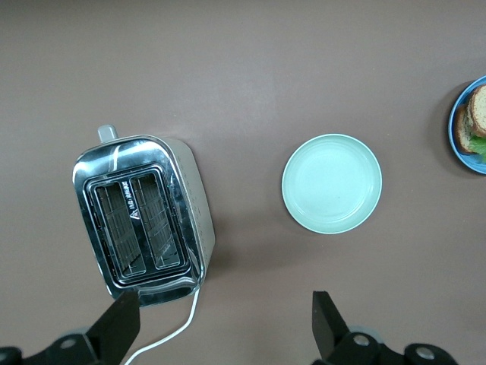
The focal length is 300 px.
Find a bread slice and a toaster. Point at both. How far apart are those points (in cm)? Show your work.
Bread slice: at (463, 123), depth ≈ 57.0 cm
Toaster: at (139, 188), depth ≈ 42.2 cm
Offset across the image ≈ 59.2 cm
Depth offset = 57.0 - 42.2 = 14.8 cm
Straight-line distance = sqrt(offset across the image^2 + depth offset^2) = sqrt(59.2^2 + 14.8^2) = 61.0 cm
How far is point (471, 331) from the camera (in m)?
0.643
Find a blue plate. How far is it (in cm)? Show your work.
Position in the image: (331, 180)
Opposite edges: (282, 184), (381, 184)
Size in pixels = 381 - 282 = 99 px
True size ≈ 19.7 cm
Distance = focal length * true size / size in pixels = 300 * 19.7 / 99 = 59.7 cm
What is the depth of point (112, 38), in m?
0.556
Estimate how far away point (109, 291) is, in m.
0.431
